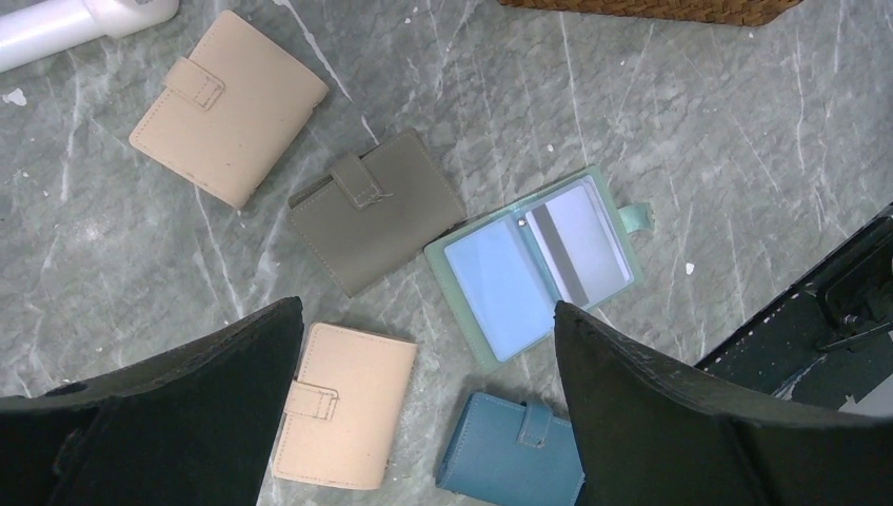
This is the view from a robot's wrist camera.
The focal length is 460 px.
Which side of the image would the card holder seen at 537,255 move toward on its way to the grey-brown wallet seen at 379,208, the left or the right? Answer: Left.
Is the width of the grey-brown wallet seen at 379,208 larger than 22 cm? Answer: No.
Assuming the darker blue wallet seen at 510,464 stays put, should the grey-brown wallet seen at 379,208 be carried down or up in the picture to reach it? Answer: Down.
